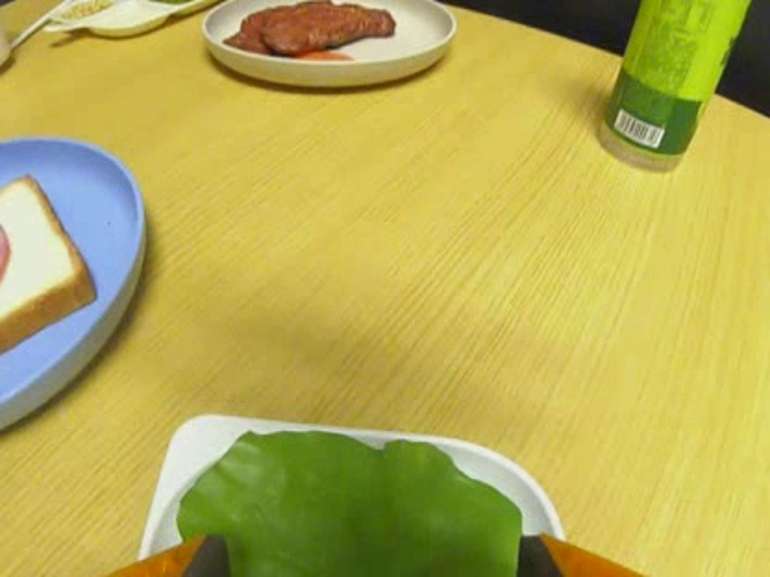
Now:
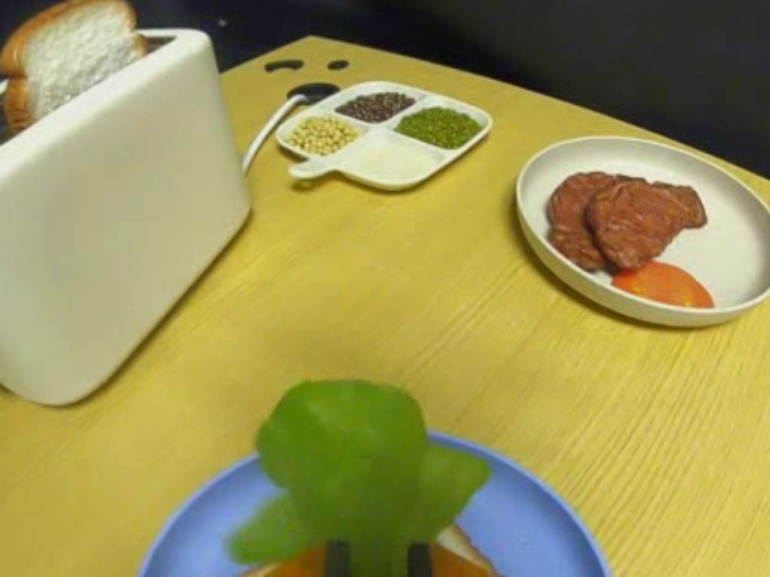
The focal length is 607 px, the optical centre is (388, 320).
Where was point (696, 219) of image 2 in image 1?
[381, 29]
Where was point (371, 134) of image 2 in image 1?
[123, 4]
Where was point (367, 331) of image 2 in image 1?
[59, 117]
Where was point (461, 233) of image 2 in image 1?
[165, 54]
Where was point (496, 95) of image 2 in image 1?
out of view
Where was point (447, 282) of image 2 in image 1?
[135, 83]
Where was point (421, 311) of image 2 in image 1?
[105, 101]
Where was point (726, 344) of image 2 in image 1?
[375, 102]
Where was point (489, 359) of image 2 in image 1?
[143, 122]
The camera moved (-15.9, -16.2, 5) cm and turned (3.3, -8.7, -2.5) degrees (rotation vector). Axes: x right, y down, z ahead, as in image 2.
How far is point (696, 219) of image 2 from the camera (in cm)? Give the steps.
In image 1: (381, 29)
Lens distortion: too large to triangulate
Estimated depth ~ 40.8 cm
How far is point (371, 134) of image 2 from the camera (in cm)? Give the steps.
In image 1: (123, 4)
Lens distortion: too large to triangulate
Estimated depth ~ 48.8 cm
